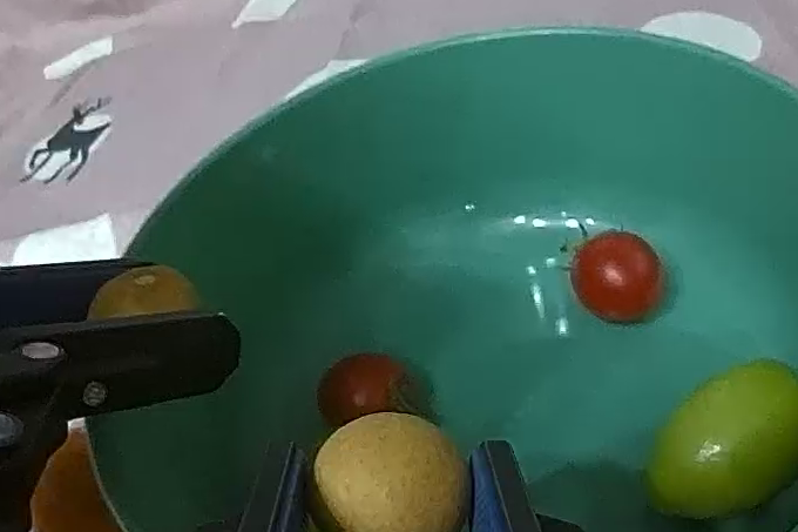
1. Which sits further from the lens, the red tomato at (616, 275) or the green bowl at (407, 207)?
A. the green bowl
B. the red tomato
A
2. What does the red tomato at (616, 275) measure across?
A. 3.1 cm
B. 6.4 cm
A
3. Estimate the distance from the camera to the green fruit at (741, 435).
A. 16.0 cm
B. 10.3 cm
A
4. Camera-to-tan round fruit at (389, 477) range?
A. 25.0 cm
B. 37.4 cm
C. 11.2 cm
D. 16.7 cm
C
